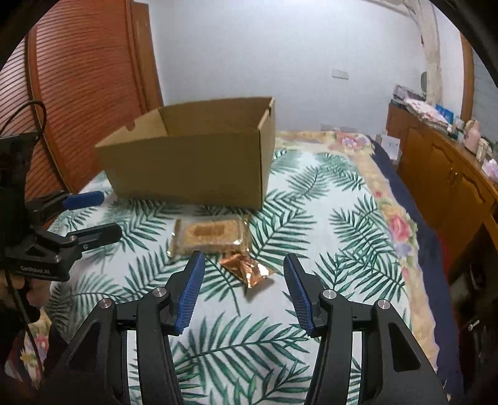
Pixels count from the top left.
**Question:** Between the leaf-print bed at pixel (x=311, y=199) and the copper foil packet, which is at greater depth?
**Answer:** the leaf-print bed

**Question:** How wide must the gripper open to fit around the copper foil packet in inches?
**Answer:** 1.1 inches

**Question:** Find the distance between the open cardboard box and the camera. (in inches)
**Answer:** 9.9 inches

